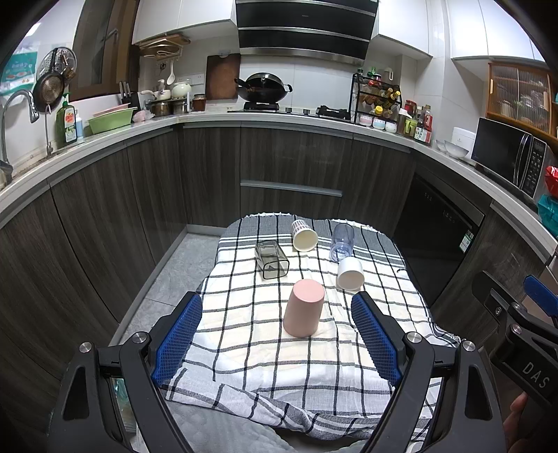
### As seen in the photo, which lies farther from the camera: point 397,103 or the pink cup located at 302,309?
point 397,103

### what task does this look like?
tabletop handling of cups and small containers

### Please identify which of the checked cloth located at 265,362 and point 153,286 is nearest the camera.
checked cloth located at 265,362

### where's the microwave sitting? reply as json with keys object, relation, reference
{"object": "microwave", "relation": "on", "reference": "countertop"}

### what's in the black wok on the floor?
the wok is on the stove, not the floor

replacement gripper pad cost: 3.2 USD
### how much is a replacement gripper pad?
3.2 USD

